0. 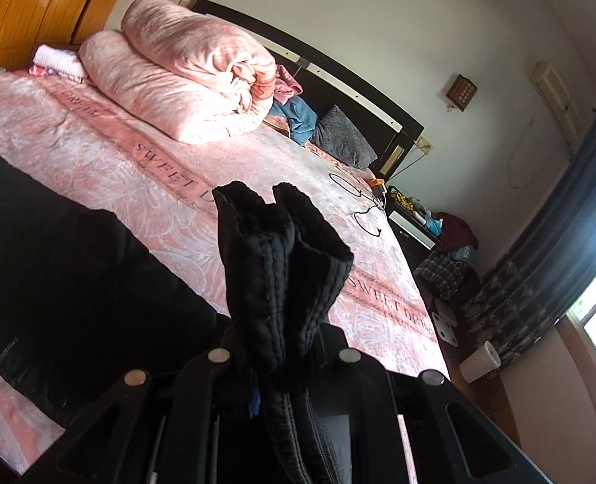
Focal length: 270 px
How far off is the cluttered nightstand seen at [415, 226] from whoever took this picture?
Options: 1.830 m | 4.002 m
1.830 m
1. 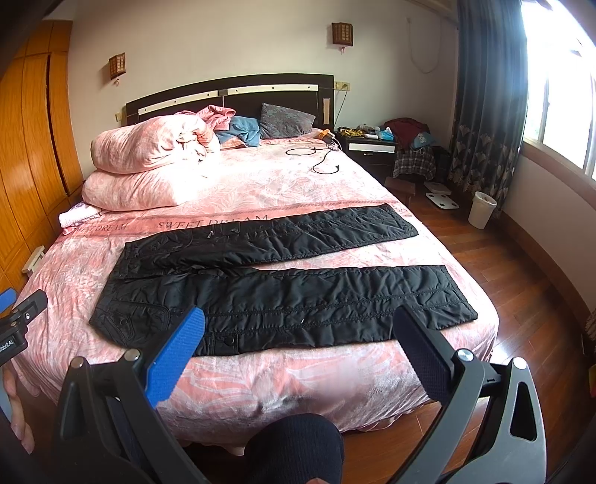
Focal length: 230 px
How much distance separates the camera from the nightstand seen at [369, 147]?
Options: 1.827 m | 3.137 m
1.827 m
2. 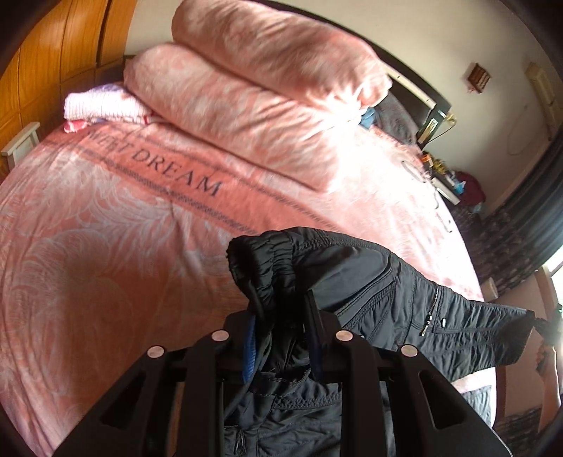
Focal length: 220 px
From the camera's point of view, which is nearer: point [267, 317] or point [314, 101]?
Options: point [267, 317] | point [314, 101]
point [267, 317]
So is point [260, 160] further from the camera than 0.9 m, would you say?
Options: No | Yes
No
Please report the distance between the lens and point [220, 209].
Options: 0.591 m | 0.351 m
0.351 m
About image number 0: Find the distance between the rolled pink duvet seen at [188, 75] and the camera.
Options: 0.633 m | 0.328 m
0.633 m
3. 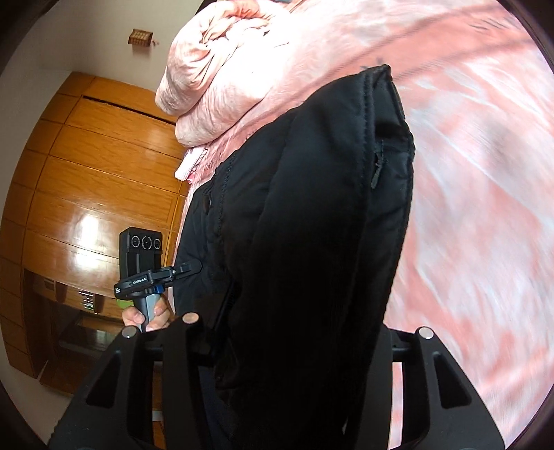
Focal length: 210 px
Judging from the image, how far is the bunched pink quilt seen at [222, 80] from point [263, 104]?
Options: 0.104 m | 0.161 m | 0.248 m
0.161 m
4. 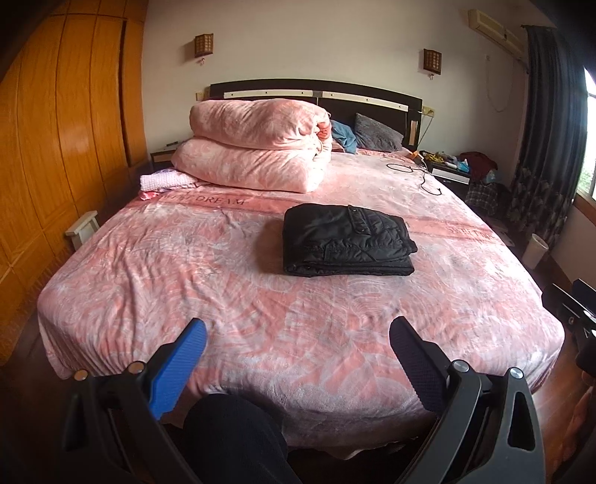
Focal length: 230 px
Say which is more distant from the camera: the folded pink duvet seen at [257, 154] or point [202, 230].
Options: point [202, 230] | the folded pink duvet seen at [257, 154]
the folded pink duvet seen at [257, 154]
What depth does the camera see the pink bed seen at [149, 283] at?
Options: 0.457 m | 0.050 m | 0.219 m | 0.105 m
0.457 m
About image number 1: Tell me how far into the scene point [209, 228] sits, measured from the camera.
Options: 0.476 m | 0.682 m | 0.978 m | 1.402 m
0.682 m
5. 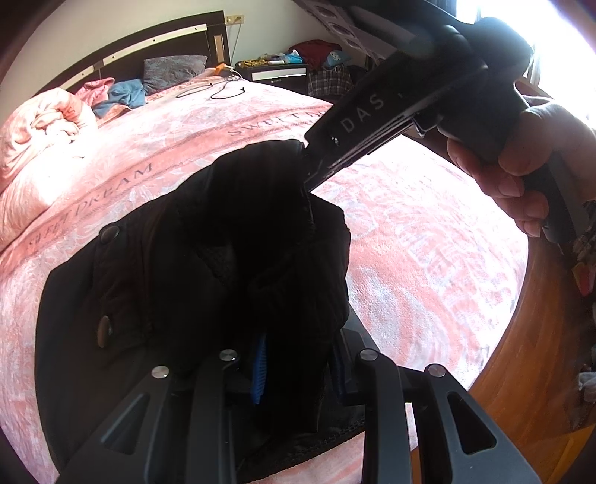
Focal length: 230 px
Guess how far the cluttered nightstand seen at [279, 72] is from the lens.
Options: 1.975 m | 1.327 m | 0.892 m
1.327 m
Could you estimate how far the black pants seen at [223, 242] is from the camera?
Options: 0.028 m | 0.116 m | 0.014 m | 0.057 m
0.116 m
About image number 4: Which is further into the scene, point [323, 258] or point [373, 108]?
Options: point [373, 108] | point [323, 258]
point [373, 108]
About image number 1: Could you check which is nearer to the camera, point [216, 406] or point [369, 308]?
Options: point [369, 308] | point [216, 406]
point [216, 406]
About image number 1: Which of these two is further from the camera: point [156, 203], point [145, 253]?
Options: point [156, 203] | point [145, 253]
point [156, 203]
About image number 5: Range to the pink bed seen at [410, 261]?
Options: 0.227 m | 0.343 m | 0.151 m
0.227 m
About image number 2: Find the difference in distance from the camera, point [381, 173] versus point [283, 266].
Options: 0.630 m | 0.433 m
0.630 m
